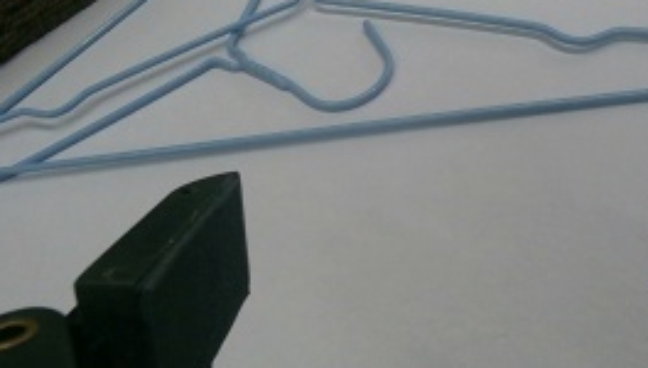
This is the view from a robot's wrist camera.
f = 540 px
What is the distance between the surface at (202, 234) and the surface at (391, 204), measured point to point?
Answer: 14.0 centimeters
What's the distance to the surface at (202, 234) from the camera position?
Answer: 8.5 centimeters
depth from camera for the surface at (568, 30)
Answer: 24.3 centimeters
which one is more distant the surface at (391, 204) or the surface at (330, 1)
Answer: The surface at (330, 1)
What's the distance from my viewpoint to the surface at (300, 256)?
Answer: 21.6 centimeters
Range to the surface at (391, 20)?
Answer: 28.4 centimeters
So how far away from us is the surface at (595, 109) in this picture?
Answer: 21.3 centimeters
